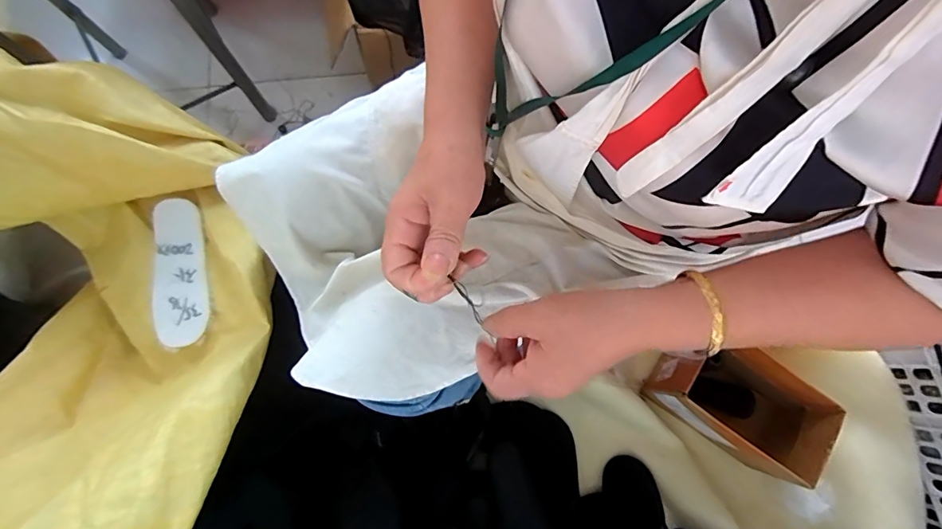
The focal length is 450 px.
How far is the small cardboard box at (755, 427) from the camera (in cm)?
76.8
